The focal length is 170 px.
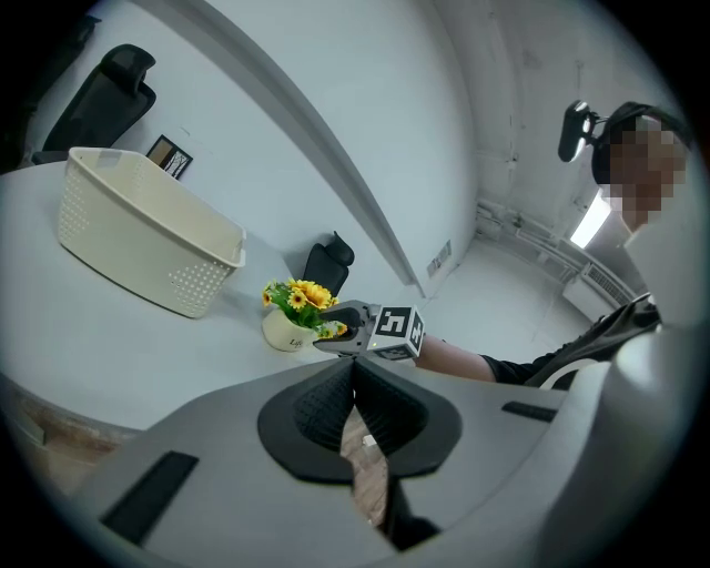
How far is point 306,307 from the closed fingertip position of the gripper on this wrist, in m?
0.265

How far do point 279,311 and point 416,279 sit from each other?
2.011 m

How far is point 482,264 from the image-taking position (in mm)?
2503

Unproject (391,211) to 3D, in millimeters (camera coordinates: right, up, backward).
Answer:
(286, 525, -1211)

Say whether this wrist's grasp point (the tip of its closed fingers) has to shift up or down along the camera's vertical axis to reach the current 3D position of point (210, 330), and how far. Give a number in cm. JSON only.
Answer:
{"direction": "down", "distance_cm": 3.8}

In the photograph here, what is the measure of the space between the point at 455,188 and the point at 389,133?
112.6 centimetres

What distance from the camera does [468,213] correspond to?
6.710 ft

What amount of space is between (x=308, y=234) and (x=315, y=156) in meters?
0.493

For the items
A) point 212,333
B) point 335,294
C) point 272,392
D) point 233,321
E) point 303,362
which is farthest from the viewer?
point 335,294

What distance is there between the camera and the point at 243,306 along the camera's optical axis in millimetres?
372

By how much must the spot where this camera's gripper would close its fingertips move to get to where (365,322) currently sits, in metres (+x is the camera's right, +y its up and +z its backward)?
(0.014, -0.024, -0.191)

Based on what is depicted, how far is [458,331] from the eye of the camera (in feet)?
7.466

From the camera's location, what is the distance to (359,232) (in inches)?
52.39

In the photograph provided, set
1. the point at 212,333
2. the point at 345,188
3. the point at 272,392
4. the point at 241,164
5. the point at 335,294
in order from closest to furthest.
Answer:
the point at 272,392
the point at 212,333
the point at 241,164
the point at 345,188
the point at 335,294

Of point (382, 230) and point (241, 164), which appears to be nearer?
point (241, 164)

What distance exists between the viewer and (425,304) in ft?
8.939

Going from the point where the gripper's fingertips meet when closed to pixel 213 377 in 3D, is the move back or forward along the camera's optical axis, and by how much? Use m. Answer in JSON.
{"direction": "forward", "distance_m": 0.074}

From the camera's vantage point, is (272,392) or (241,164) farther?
(241,164)

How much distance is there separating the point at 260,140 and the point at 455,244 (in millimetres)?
2615

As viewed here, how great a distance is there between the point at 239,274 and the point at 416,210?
4.653 feet

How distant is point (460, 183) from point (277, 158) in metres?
1.863

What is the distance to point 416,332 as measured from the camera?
0.242 m

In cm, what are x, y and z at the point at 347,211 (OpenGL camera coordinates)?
(-4.2, 49.7, -116.1)

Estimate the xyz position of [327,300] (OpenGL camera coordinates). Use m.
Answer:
(-0.059, -0.046, -0.380)

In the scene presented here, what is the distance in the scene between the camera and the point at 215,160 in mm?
573

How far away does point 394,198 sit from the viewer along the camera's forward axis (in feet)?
3.787
